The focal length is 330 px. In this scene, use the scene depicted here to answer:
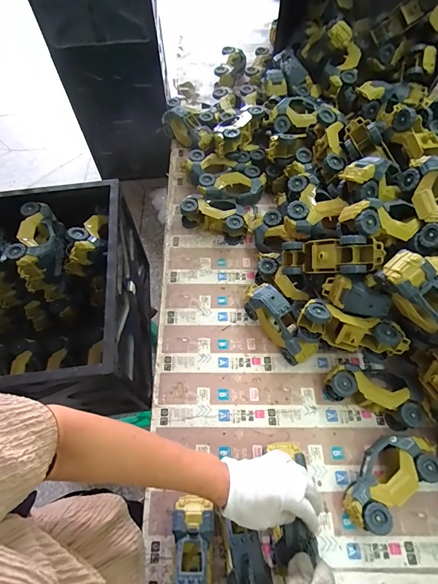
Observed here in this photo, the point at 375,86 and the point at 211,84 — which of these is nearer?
the point at 375,86

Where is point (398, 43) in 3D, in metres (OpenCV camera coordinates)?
(0.420, -0.583, 0.782)

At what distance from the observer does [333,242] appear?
1.835 feet

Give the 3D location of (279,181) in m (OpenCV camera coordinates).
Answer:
(0.144, -0.263, 0.786)

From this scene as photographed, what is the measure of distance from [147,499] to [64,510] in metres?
0.159

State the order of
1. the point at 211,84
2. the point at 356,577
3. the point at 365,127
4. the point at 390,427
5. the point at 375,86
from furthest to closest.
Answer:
the point at 211,84 → the point at 375,86 → the point at 365,127 → the point at 390,427 → the point at 356,577

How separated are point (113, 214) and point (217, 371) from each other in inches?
14.93

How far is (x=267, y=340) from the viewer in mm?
647

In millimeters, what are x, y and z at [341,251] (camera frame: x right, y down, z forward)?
(202, -67, 553)

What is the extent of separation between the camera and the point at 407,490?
0.485 m

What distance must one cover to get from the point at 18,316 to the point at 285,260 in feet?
2.238

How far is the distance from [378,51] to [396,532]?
98.5 cm

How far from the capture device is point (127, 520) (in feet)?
1.407

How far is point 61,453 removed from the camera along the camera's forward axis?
0.321m

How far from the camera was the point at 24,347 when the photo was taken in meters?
0.797

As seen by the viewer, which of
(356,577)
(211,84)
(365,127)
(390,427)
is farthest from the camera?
(211,84)

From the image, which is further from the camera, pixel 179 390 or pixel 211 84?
pixel 211 84

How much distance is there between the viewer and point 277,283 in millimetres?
642

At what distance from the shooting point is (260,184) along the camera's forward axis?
2.513ft

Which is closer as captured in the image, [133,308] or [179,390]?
[179,390]

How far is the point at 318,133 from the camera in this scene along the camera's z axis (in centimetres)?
72.4

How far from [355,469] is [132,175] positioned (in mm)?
1798

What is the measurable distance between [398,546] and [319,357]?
297 mm
